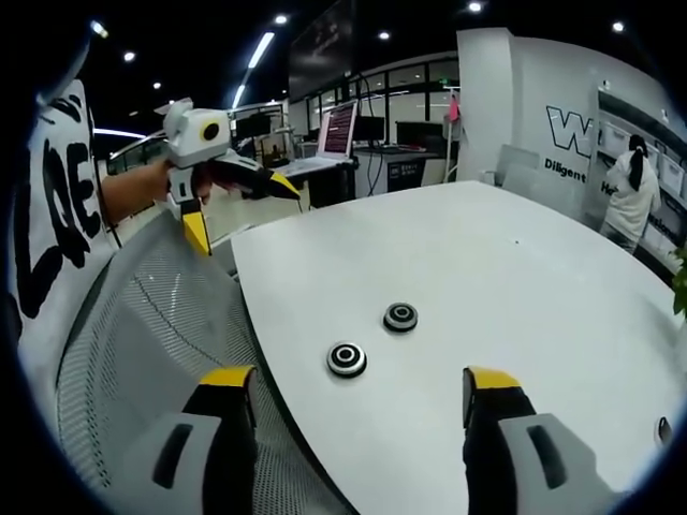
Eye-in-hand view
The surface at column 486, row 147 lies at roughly 1.91 metres from the camera.
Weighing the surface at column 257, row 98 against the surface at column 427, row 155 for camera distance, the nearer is the surface at column 427, row 155.
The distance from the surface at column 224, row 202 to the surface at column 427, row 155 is 3.27 metres.
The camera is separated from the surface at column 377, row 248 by 0.46 metres.
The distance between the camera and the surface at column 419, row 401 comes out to 0.20 metres.
